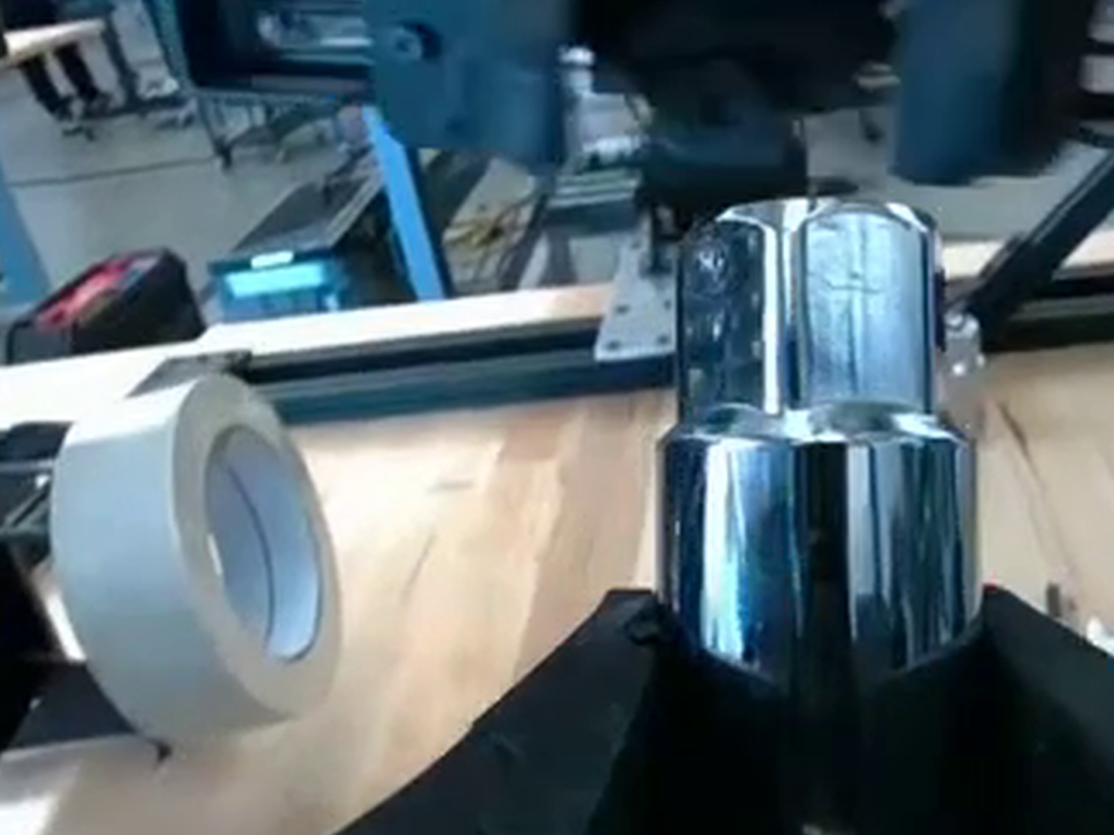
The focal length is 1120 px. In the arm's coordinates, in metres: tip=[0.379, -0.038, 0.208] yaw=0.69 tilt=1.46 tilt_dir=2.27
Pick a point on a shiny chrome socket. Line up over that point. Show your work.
Shiny chrome socket: pixel (812, 474)
Spot straight below the gripper: (831, 643)
Error right in the image ≈ -0.001 m
Error up in the image ≈ -0.016 m, ignoring height (the point only appears above the landing spot because of the viewpoint)
Image right, in the arm's axes = (cos(yaw), sin(yaw)) = (cos(0.69), sin(0.69)) = (0.771, 0.637)
Image up, in the arm's axes = (-sin(yaw), cos(yaw)) = (-0.637, 0.771)
Move = error right × image right + error up × image up = -0.001 × (0.771, 0.637) + (-0.016) × (-0.637, 0.771) = (0.009, -0.013) m
Goal = tip + move = (0.379, -0.038) + (0.009, -0.013) = (0.388, -0.051) m
Length of the move = √(0.009² + (-0.013)²) = 0.016 m
Lined up already (within 0.02 m)? 0.016 < 0.02, so yes
